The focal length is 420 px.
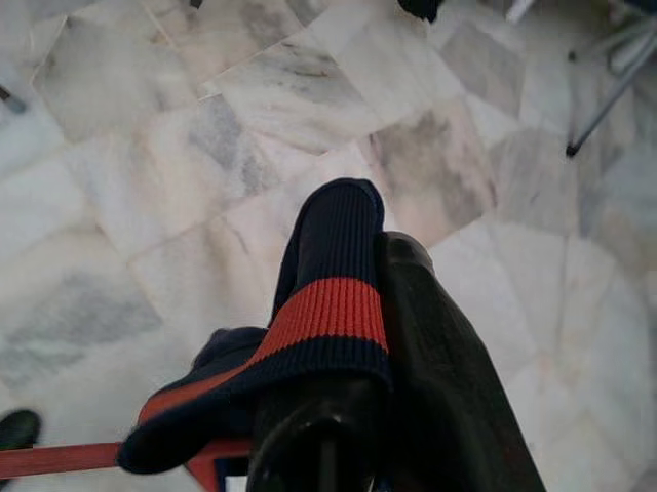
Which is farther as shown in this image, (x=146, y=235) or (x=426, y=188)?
(x=426, y=188)

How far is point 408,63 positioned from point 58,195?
3.014ft

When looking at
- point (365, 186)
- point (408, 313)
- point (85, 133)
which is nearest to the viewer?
point (408, 313)

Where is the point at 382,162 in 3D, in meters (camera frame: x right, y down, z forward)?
(0.129, -0.196, 1.009)

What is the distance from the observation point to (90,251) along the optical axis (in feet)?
2.562

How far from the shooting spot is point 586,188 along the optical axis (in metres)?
1.150

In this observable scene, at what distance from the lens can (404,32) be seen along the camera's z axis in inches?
46.85

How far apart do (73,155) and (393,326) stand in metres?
0.962

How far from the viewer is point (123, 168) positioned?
85.3cm

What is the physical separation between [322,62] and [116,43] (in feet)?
1.606

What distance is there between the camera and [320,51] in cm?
108.4

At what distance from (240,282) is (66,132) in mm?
480

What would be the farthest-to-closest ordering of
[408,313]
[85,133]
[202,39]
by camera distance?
[202,39], [85,133], [408,313]

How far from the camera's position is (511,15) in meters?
1.304

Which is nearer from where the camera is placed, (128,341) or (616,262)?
(128,341)

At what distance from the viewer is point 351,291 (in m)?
0.062

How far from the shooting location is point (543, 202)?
109.0 cm

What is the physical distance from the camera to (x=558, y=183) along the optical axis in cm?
112.8

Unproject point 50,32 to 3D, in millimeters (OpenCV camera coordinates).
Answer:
(-623, -472, 924)

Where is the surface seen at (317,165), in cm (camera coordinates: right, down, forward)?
(-2.7, -17.9, 96.1)

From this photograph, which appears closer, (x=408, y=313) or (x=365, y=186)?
(x=408, y=313)

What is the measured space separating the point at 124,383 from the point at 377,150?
0.733 meters

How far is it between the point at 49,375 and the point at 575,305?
3.646 feet
